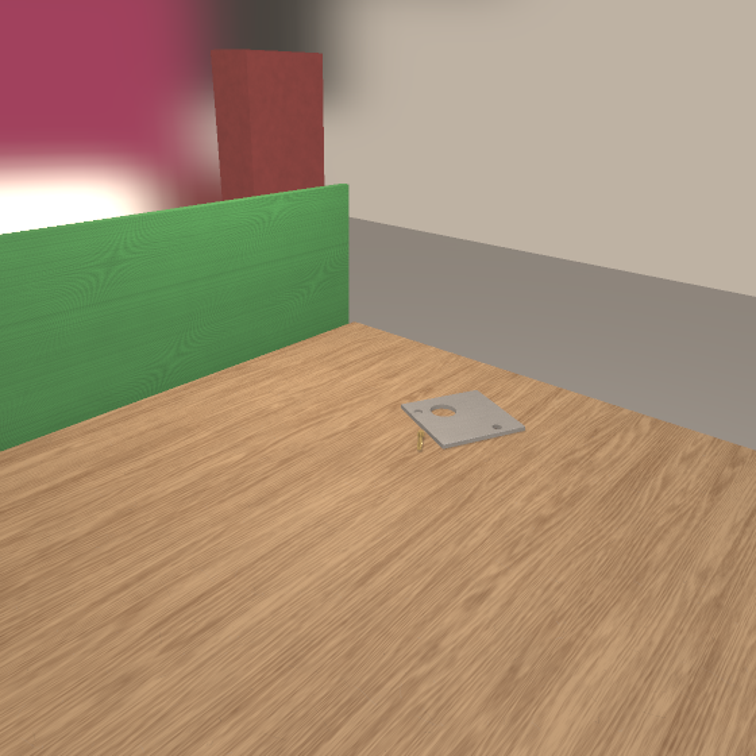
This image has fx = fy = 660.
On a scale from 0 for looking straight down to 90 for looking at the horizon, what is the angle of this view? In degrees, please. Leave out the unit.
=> 65
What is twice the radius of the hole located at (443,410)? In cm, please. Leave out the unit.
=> 5
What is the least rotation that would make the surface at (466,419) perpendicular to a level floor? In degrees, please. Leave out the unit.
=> 90
